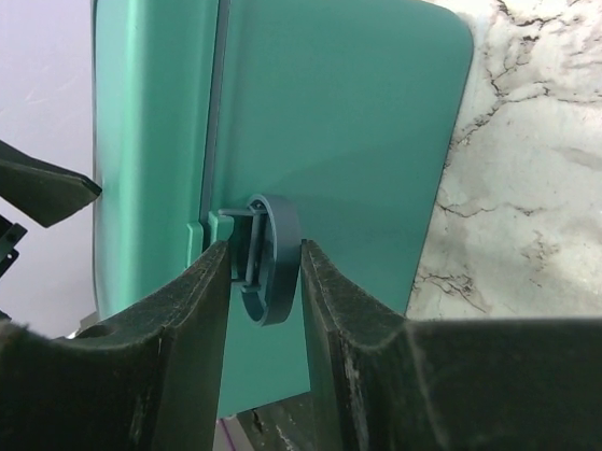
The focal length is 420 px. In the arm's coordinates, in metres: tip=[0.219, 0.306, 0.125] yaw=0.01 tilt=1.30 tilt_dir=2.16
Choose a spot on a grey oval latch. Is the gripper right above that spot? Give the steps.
Grey oval latch: pixel (265, 240)
Going straight down, the gripper lands at: (265, 250)
Offset right in the image ≈ -0.001 m
Offset up in the image ≈ 0.003 m
Image right, in the arm's axes = (cos(yaw), sin(yaw)) = (cos(0.01), sin(0.01)) = (1.000, 0.010)
Image up, in the arm's axes = (-sin(yaw), cos(yaw)) = (-0.010, 1.000)
Move = offset right · image right + offset up · image up = -0.001 · (1.000, 0.010) + 0.003 · (-0.010, 1.000) = (-0.001, 0.003) m
Goal = tip + move = (0.219, 0.306) + (-0.001, 0.003) = (0.218, 0.309) m
Length of the move = √((-0.001)² + 0.003²) = 0.003 m
Lined up (within 0.02 m)? 0.003 < 0.02, so yes
